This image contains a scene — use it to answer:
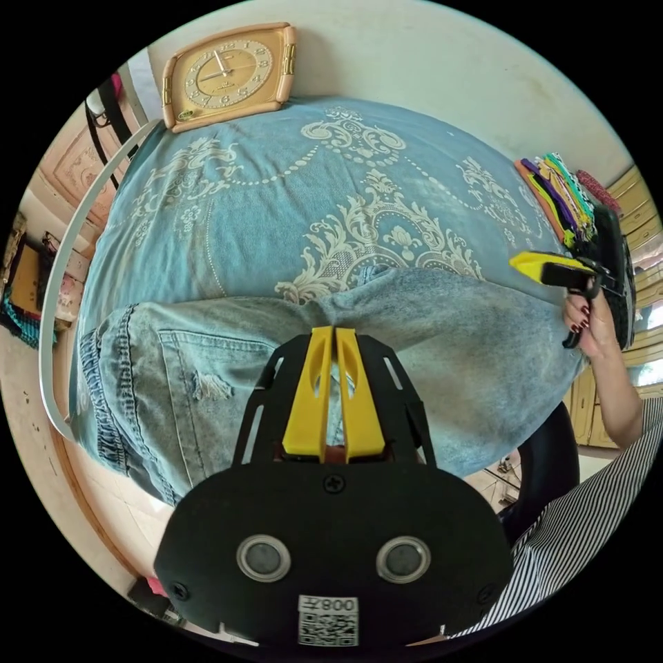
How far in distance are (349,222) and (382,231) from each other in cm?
5.1

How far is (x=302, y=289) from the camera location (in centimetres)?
23.2

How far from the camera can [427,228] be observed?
27.2 cm

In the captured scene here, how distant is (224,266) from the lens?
224mm

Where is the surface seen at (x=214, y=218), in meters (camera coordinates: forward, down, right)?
(0.232, -0.183, -0.188)

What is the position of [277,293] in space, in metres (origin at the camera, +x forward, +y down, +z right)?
(0.227, -0.053, -0.072)

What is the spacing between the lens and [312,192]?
25.6cm

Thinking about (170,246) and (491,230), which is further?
(491,230)

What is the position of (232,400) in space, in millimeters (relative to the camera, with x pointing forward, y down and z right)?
(180, 66, -108)

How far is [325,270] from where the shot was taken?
239 millimetres

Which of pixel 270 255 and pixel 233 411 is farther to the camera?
pixel 270 255

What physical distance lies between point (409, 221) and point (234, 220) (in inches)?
10.77

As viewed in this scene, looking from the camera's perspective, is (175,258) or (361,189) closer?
(175,258)

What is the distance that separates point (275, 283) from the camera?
229 millimetres

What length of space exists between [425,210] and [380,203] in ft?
0.278

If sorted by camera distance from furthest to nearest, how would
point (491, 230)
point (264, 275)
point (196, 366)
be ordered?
point (491, 230)
point (264, 275)
point (196, 366)

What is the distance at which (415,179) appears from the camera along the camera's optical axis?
0.289 metres

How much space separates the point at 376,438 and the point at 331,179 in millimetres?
363

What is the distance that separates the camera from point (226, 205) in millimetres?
237

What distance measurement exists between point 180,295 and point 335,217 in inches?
9.62

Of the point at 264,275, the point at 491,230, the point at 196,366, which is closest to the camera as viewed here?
the point at 196,366

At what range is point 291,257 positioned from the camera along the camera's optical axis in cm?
23.6

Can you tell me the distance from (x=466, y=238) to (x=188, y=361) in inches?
18.26
